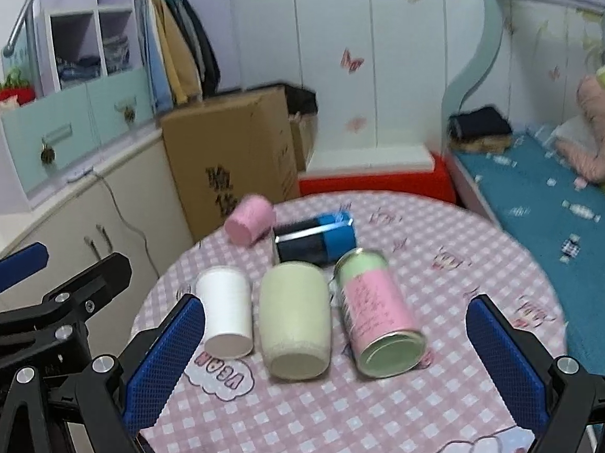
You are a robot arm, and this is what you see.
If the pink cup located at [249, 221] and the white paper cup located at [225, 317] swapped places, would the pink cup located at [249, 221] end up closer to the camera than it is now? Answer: yes
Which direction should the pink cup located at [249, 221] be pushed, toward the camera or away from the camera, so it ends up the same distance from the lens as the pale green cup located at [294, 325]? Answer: toward the camera
